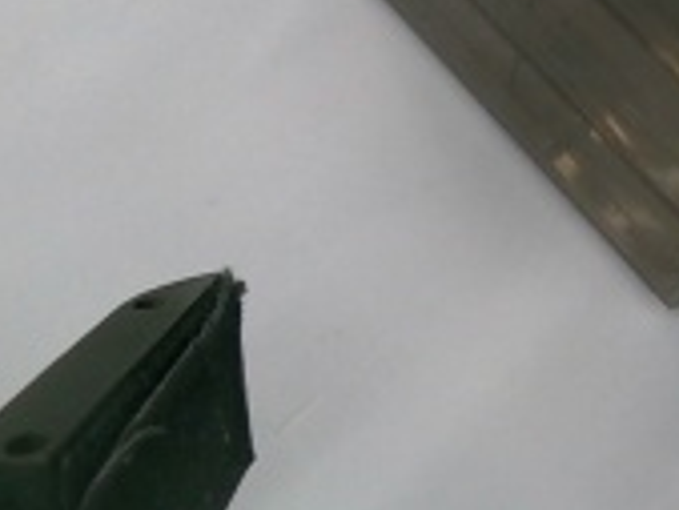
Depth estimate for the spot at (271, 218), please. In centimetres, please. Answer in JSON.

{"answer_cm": 21.3}

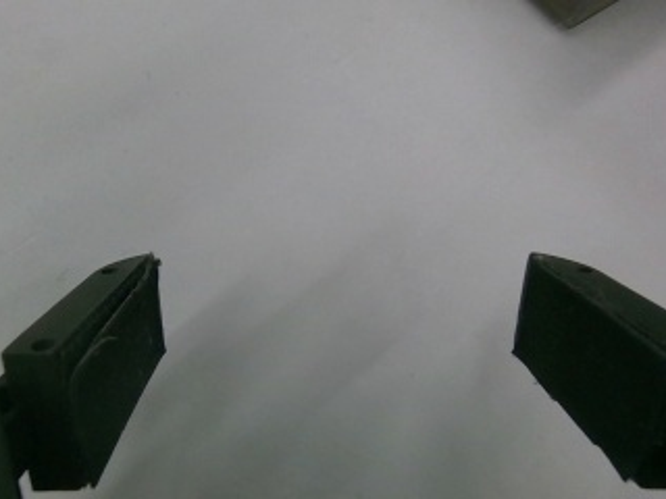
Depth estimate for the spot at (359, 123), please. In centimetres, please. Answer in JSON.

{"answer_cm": 15.6}

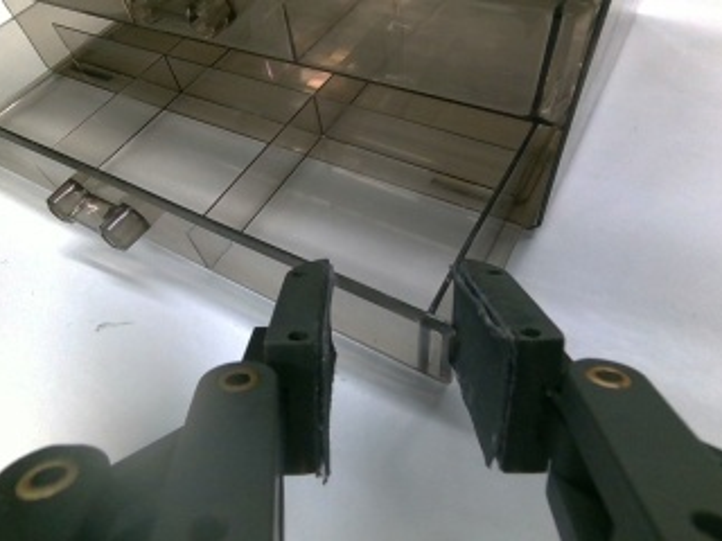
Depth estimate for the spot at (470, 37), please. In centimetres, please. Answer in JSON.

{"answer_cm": 11.5}

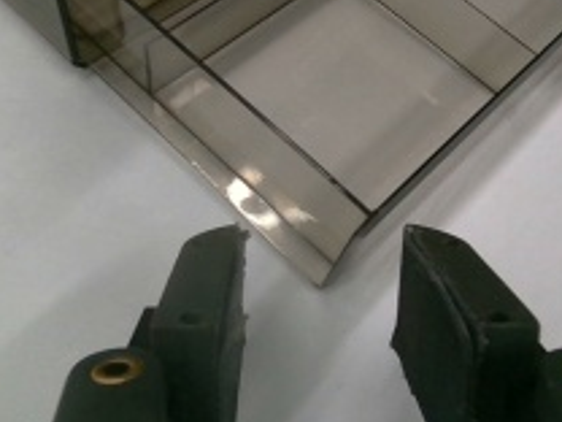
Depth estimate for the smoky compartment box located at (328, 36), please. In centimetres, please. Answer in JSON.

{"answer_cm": 16.9}

